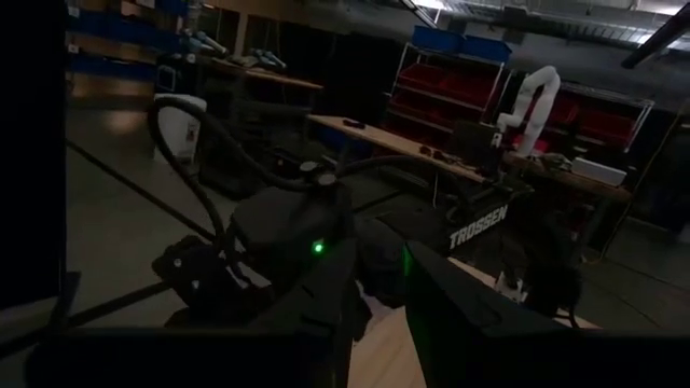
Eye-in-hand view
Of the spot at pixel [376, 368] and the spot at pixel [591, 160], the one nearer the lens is the spot at pixel [376, 368].
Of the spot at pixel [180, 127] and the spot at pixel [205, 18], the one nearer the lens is the spot at pixel [180, 127].
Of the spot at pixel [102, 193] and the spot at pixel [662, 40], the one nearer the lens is the spot at pixel [102, 193].
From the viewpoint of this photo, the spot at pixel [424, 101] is 12.3 ft away.
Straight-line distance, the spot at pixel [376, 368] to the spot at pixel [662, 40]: 14.5 ft.
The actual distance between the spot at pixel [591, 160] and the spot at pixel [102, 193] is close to 10.9 ft.
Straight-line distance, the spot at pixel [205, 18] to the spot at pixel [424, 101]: 10.0 ft.
